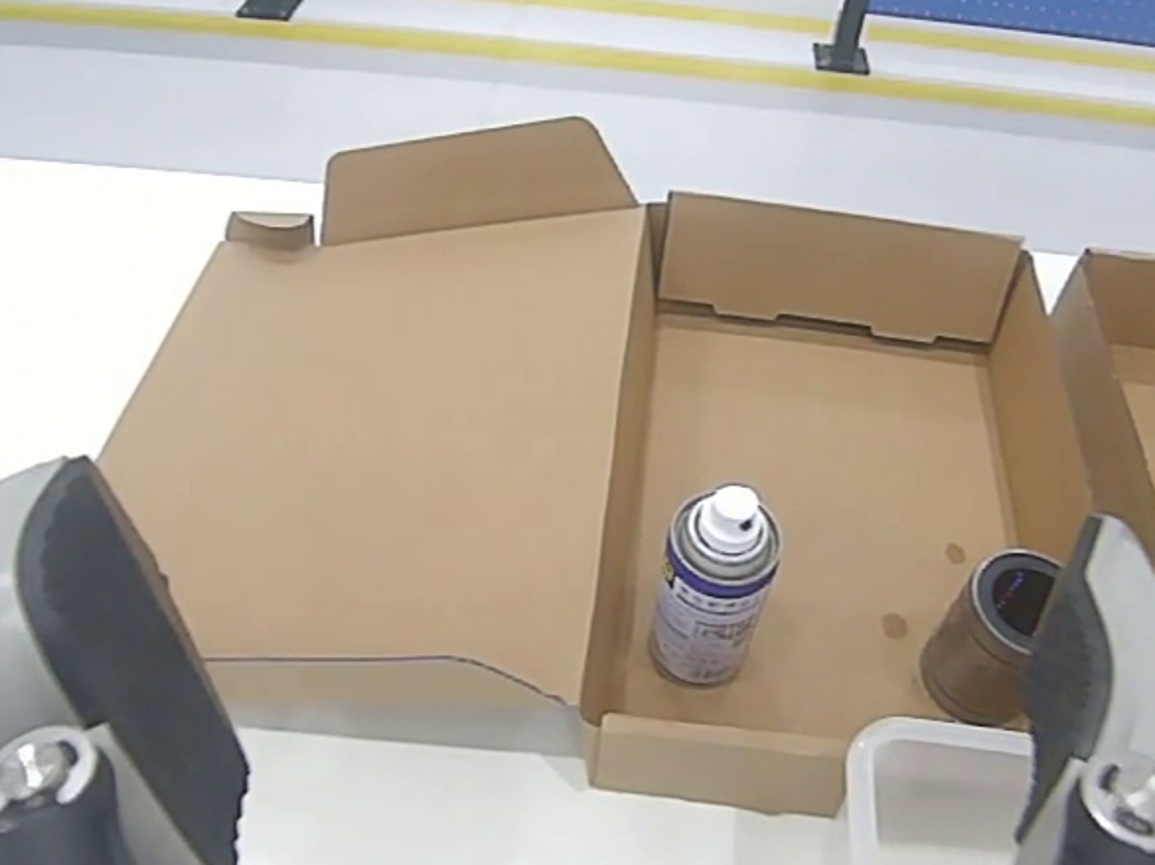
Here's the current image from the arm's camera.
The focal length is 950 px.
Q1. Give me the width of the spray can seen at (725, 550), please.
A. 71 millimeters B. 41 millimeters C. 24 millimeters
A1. B

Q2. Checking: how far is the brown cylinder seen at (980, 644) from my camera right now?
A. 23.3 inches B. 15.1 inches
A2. B

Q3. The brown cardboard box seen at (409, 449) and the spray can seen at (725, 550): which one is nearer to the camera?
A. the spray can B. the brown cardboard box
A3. A

